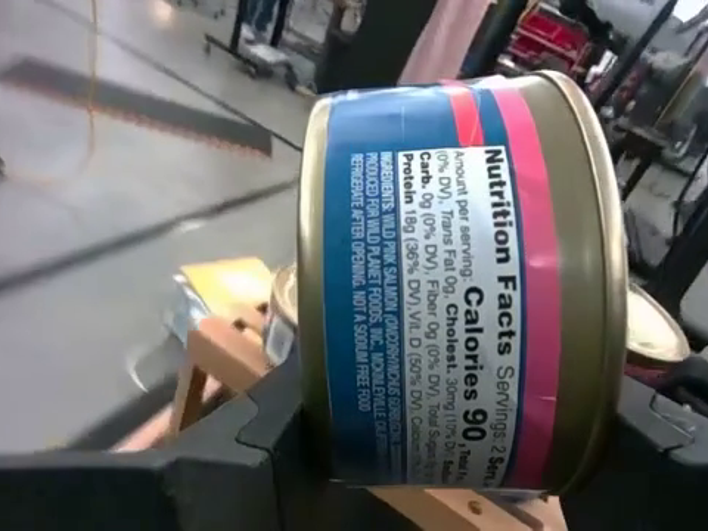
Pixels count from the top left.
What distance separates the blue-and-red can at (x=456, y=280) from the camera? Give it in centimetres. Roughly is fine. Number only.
6

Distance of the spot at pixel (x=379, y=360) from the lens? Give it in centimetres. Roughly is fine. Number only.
6

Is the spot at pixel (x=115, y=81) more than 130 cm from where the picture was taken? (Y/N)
Y

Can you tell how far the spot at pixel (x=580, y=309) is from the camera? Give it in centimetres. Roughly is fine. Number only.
6

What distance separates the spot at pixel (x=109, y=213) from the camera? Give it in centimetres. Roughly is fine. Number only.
212

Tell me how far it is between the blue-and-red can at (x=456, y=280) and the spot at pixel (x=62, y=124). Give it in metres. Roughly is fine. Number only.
3.02

